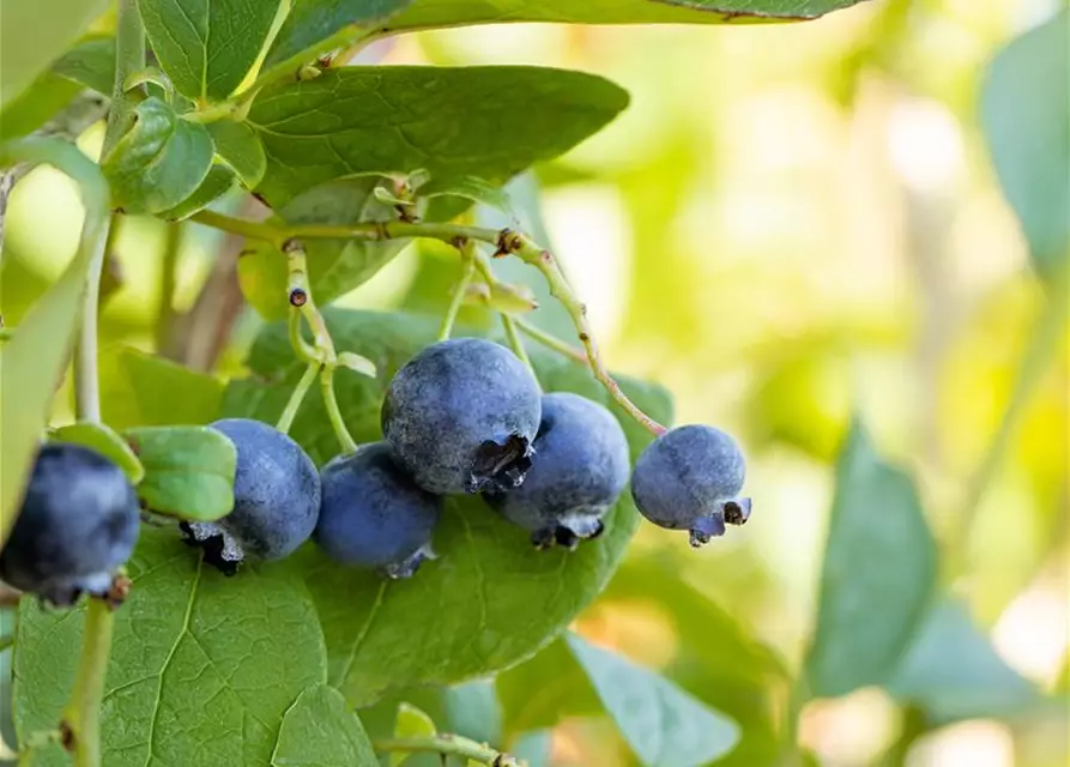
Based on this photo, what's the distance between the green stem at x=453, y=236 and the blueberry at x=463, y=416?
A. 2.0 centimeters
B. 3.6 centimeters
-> A. 2.0 centimeters
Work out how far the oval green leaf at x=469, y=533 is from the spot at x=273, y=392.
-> 2.7 centimeters
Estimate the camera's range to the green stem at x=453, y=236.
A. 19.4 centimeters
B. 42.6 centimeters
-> A. 19.4 centimeters
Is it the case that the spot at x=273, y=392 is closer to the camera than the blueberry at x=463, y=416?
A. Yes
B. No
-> B. No
